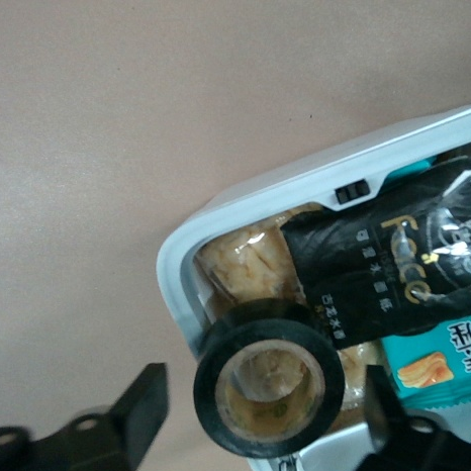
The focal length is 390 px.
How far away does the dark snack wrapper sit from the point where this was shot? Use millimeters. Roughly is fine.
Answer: 138 mm
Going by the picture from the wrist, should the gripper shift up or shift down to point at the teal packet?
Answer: up
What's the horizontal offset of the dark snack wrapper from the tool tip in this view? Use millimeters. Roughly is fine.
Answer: right by 52 mm
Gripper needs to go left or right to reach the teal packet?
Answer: right
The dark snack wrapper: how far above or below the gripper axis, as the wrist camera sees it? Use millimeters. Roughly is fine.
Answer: up by 59 mm
